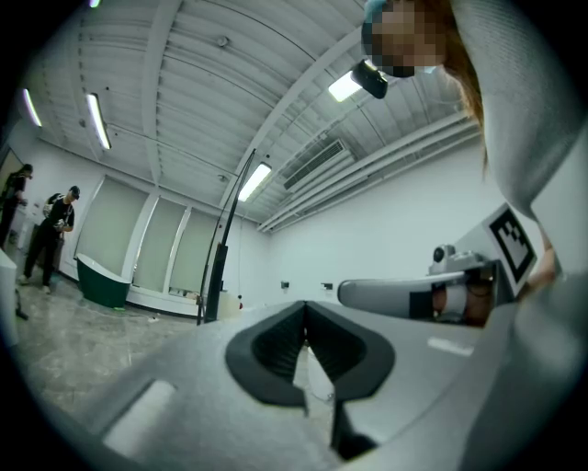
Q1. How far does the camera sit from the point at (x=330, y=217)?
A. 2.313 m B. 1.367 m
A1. A

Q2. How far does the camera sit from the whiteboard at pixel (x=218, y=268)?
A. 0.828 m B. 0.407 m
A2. B

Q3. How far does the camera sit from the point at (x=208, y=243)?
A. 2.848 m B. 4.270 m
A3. A

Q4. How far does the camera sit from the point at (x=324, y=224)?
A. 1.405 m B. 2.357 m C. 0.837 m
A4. B

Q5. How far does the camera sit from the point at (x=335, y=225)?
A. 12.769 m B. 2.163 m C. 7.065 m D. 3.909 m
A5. B

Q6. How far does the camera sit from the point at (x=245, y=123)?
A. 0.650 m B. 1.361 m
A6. B

